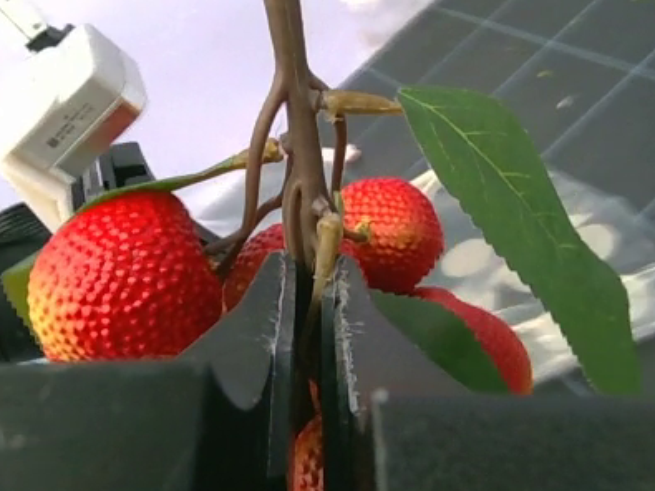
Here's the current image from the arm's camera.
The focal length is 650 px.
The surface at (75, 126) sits 0.200 meters from the camera.
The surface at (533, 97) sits 0.553 meters from the camera.
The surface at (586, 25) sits 0.568 meters from the camera.
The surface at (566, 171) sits 0.481 meters from the camera.
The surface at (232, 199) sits 0.752 meters from the camera.
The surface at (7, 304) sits 0.241 meters from the camera.
